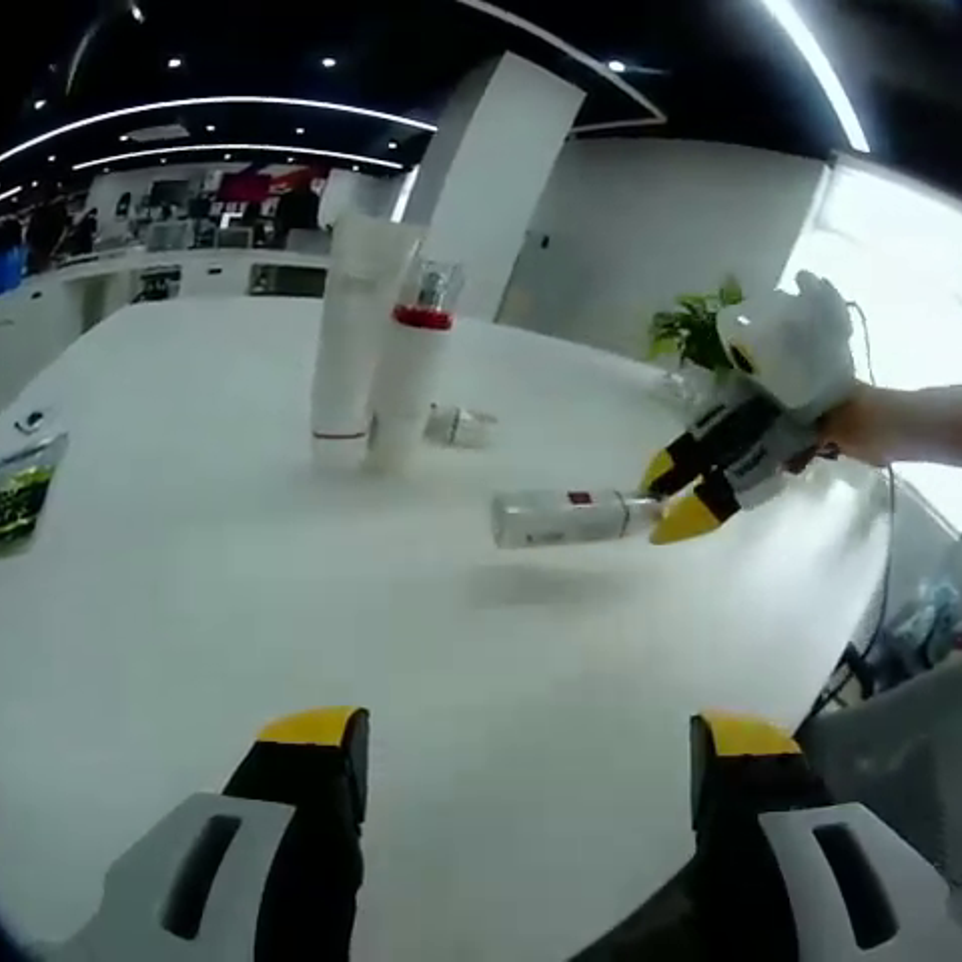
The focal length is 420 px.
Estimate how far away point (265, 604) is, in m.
0.187
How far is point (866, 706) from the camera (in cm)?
20.3
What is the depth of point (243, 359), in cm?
42.7
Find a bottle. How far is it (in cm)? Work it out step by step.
Pixel: (528, 520)
Edges: (575, 492), (579, 542)
Size in pixels = √((579 − 575)² + (542 − 492)²) = 50 px
Physical size ≈ 3.1 cm
Depth = focal length × physical size ÷ size in pixels = 420 × 3.1 ÷ 50 = 26.0 cm
